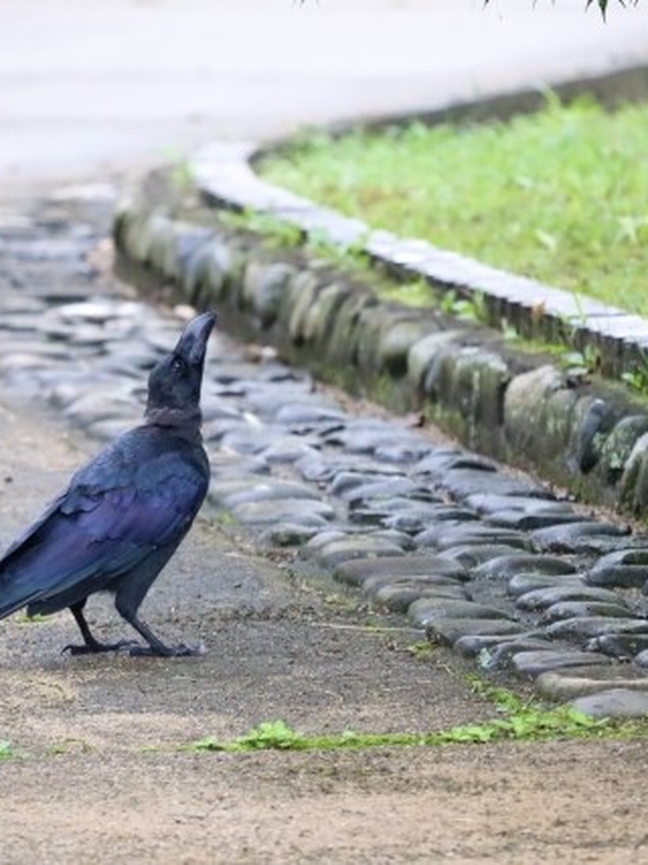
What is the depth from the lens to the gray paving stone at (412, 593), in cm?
1327.3
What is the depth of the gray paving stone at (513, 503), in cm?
1532.8
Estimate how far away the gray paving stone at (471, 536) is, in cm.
1462.5
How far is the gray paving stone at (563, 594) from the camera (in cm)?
1310.2
